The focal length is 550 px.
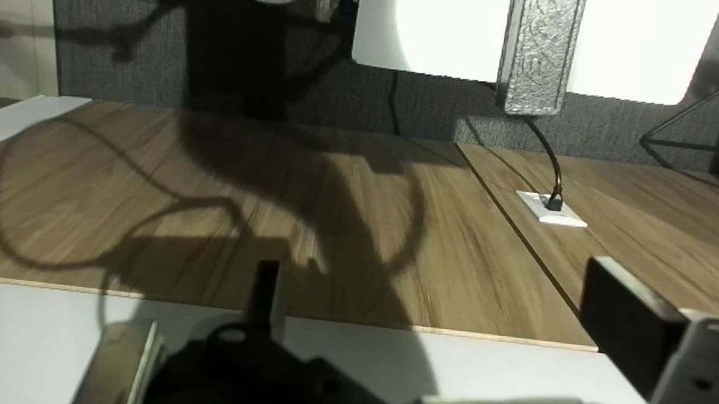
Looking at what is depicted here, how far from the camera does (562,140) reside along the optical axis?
58.85 inches

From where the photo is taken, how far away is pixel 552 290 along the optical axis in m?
0.75

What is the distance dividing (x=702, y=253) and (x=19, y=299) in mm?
998

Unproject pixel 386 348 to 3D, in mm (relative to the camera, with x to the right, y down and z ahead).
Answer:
(28, 156, 585)

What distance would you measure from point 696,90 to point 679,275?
0.82m

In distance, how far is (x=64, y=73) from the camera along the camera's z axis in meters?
1.38

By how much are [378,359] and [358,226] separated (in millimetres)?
323

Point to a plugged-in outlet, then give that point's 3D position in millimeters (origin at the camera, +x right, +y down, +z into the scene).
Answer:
(551, 209), at (357, 15, 1046)

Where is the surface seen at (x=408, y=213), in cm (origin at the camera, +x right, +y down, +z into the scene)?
(8.2, 2.0, 94.3)

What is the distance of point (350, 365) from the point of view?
0.55 meters

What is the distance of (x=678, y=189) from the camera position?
1.31 meters

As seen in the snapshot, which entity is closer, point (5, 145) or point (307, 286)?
point (307, 286)

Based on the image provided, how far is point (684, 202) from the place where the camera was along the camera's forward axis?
121.8 cm

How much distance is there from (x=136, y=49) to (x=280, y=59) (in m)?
0.36

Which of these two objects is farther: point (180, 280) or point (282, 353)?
point (180, 280)

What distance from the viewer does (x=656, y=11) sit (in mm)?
477

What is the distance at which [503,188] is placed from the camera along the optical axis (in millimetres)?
1150
